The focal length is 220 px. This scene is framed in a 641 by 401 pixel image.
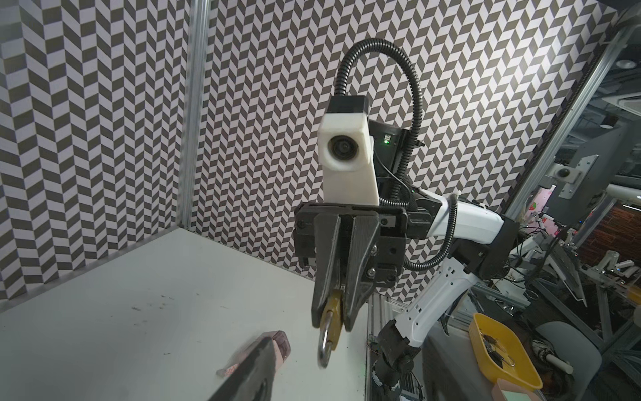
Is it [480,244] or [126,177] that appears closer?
[480,244]

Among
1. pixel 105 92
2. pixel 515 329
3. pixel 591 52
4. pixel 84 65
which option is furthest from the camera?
pixel 515 329

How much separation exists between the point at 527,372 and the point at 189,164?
1231mm

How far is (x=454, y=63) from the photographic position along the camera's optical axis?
598 mm

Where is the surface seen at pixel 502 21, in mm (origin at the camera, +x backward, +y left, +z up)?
(-559, -387, 465)

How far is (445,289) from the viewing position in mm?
481

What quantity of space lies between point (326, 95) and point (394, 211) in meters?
0.570

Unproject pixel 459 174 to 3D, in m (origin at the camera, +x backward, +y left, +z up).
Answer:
(-0.691, -0.348, 0.133)

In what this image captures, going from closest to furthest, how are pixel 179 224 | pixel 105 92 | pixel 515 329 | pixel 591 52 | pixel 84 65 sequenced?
pixel 84 65 → pixel 105 92 → pixel 591 52 → pixel 179 224 → pixel 515 329

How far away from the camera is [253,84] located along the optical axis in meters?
0.657

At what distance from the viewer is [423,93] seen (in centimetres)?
62.8

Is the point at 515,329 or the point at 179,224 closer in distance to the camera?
the point at 179,224

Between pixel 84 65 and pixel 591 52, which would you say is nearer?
pixel 84 65

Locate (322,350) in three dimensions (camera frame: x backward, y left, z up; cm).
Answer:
(-11.4, 1.2, -6.2)

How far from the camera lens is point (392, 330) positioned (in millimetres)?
516

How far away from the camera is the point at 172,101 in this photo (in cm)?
62.2

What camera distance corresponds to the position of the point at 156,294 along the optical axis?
1.737 feet

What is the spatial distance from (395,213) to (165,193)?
80.1 cm

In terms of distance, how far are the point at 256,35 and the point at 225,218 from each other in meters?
0.544

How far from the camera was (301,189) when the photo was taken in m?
0.756

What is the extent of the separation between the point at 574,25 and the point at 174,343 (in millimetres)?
1138

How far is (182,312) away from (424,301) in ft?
1.809

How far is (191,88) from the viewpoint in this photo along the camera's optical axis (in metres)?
0.648
